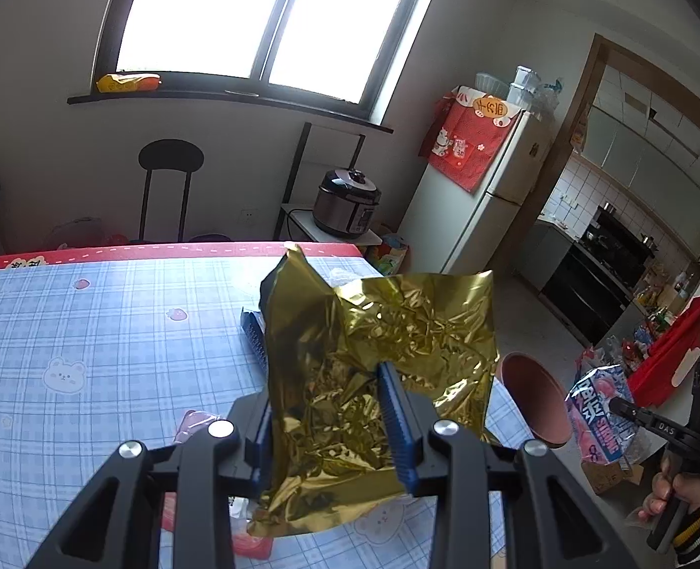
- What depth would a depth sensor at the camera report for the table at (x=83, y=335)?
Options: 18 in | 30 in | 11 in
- 11 in
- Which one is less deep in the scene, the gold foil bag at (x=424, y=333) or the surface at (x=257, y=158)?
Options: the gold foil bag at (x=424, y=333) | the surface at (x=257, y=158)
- the gold foil bag at (x=424, y=333)
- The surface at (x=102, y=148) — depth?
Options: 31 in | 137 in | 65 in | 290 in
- 31 in
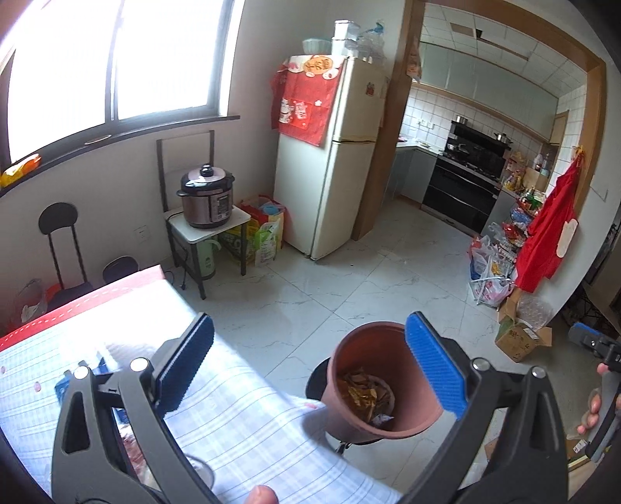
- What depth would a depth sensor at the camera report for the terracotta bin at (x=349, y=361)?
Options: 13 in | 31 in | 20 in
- 20 in
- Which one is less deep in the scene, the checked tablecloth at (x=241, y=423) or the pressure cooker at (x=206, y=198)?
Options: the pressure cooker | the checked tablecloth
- the checked tablecloth
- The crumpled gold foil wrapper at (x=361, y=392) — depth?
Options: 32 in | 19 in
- 19 in
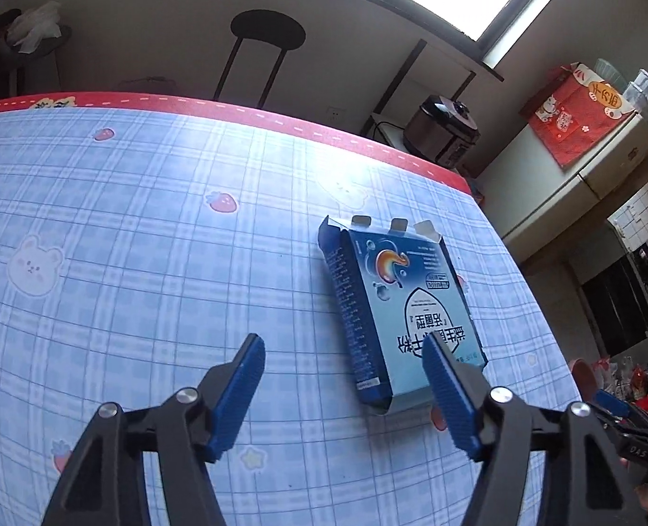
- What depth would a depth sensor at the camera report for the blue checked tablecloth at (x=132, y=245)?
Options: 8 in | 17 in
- 8 in
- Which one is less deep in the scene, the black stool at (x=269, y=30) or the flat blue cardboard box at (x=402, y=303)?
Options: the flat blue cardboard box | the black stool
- the flat blue cardboard box
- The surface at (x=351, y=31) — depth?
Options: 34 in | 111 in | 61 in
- 34 in
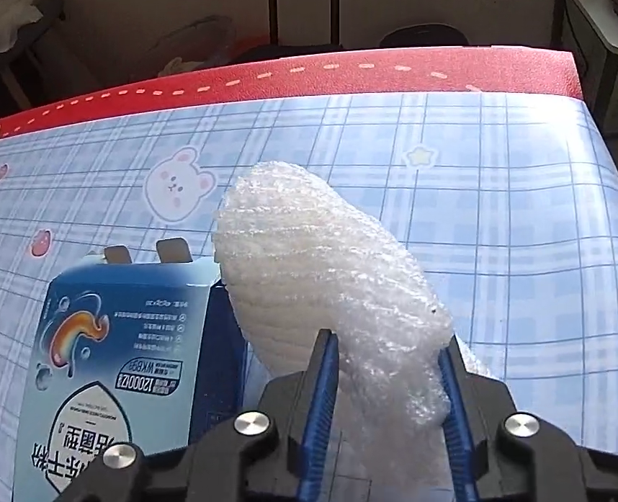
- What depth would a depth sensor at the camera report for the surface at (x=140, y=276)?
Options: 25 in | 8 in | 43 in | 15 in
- 8 in
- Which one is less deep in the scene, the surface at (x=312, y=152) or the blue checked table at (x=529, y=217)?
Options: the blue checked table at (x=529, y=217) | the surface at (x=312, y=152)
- the blue checked table at (x=529, y=217)
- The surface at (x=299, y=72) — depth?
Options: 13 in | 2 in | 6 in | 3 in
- 13 in
